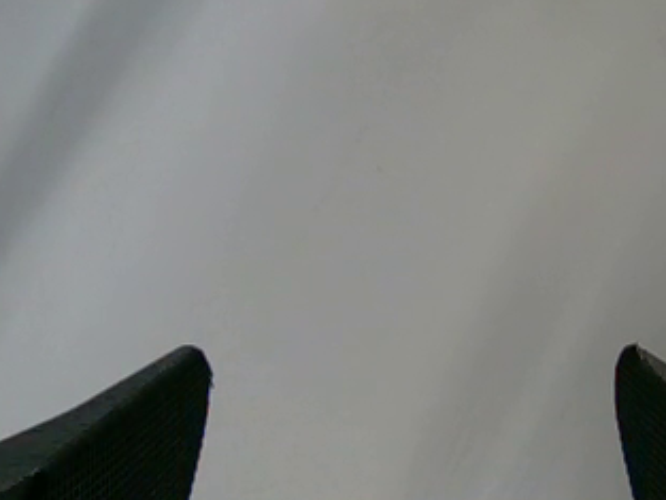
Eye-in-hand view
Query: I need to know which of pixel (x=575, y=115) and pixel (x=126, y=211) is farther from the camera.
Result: Pixel (x=126, y=211).
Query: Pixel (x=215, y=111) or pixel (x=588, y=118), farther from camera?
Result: Pixel (x=215, y=111).
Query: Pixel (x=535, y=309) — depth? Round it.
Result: 32 centimeters.
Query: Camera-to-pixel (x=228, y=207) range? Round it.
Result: 43 centimeters.
